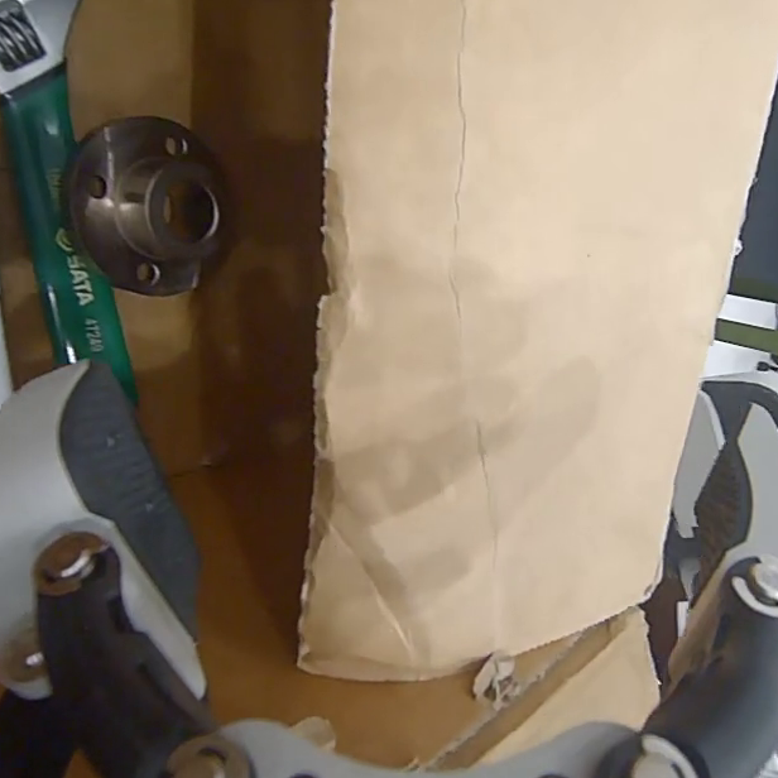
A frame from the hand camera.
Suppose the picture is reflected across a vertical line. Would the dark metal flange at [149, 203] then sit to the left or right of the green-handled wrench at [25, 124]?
left
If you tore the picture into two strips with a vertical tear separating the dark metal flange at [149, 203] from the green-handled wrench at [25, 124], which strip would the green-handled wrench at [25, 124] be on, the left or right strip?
left
